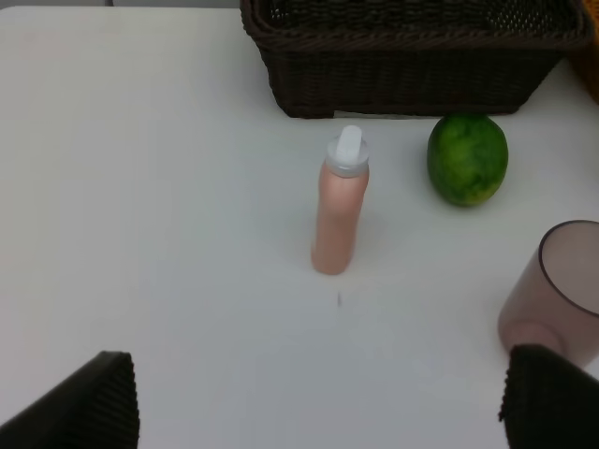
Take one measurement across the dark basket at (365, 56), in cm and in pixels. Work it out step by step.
Physical size ≈ 25.1 cm
Endpoints: (262, 58), (560, 58)
Apparent size = 560 − 262 = 298 px
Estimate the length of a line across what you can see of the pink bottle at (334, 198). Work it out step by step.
Physical size ≈ 2.8 cm
Endpoints: (319, 195), (361, 204)
Apparent size = √((361 − 319)² + (204 − 195)²) = 43 px
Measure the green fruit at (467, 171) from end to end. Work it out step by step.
Physical size ≈ 7.4 cm
Endpoints: (467, 114), (467, 205)
Apparent size = 205 − 114 = 91 px
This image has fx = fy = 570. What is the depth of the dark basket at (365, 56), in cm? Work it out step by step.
Distance from the camera = focal length × physical size ÷ apparent size = 570 × 25.1 ÷ 298 = 48.0 cm
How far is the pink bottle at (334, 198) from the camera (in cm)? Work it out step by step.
Distance from the camera = focal length × physical size ÷ apparent size = 570 × 2.8 ÷ 43 = 37.1 cm
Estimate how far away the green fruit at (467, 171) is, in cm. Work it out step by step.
Distance from the camera = focal length × physical size ÷ apparent size = 570 × 7.4 ÷ 91 = 46.4 cm
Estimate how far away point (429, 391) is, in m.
0.384
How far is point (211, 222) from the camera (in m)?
0.456
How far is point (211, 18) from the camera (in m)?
0.613
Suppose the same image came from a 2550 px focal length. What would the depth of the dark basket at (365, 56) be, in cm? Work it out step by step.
Distance from the camera = focal length × physical size ÷ apparent size = 2550 × 25.1 ÷ 298 = 214.8 cm
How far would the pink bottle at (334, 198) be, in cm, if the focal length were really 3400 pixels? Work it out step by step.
Distance from the camera = focal length × physical size ÷ apparent size = 3400 × 2.8 ÷ 43 = 221.4 cm
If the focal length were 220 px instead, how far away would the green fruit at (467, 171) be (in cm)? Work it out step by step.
Distance from the camera = focal length × physical size ÷ apparent size = 220 × 7.4 ÷ 91 = 17.9 cm
